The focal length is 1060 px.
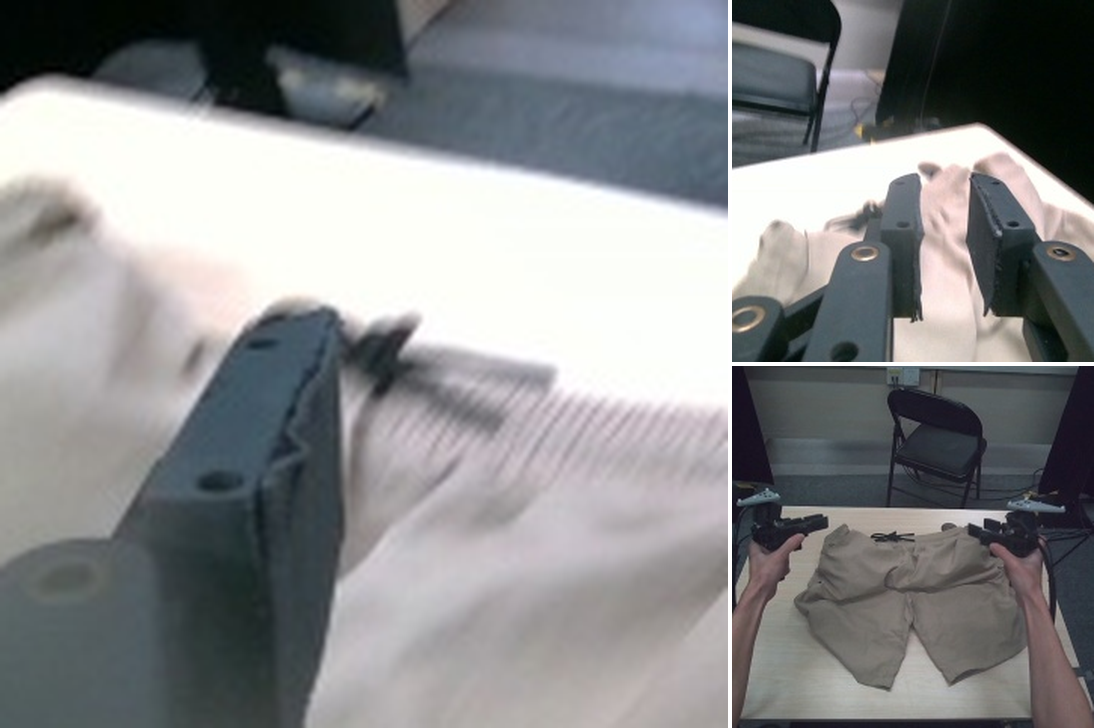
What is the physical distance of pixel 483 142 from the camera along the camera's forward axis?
1646 millimetres

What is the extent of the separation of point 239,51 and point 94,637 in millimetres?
1541

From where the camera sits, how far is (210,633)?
75mm

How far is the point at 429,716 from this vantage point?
0.272m

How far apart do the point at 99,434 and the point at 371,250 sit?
0.174 metres

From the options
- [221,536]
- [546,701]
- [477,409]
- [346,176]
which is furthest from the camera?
[346,176]

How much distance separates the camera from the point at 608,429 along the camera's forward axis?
1.196ft

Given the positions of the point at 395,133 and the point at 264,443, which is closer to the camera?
the point at 264,443

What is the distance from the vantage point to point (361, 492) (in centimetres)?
35.9

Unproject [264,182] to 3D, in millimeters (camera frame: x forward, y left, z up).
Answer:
(544, 49, 93)

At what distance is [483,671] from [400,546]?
0.061m

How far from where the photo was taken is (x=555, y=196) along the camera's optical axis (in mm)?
476

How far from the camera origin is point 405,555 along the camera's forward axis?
1.050 ft

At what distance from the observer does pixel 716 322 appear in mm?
395

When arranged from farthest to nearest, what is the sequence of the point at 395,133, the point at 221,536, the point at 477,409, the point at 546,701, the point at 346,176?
the point at 395,133, the point at 346,176, the point at 477,409, the point at 546,701, the point at 221,536

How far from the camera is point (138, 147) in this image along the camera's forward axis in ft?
1.971

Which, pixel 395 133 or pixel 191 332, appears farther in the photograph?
pixel 395 133

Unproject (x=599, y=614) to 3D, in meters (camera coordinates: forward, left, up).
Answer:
(0.275, -0.062, -0.066)

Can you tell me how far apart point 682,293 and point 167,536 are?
368mm

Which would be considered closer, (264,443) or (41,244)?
(264,443)

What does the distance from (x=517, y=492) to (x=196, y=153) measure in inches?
12.63

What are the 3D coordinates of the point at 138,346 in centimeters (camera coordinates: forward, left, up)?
(37.9, 7.8, 0.6)

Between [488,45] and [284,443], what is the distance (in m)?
1.876
